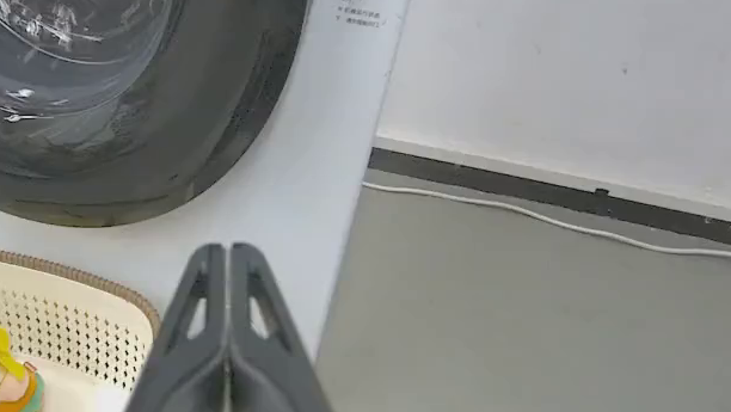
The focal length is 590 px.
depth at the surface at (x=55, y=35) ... 0.498 meters
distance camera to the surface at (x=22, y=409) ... 0.525 meters
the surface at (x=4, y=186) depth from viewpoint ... 0.480 meters
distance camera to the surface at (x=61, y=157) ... 0.454 meters
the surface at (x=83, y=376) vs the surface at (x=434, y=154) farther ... the surface at (x=434, y=154)
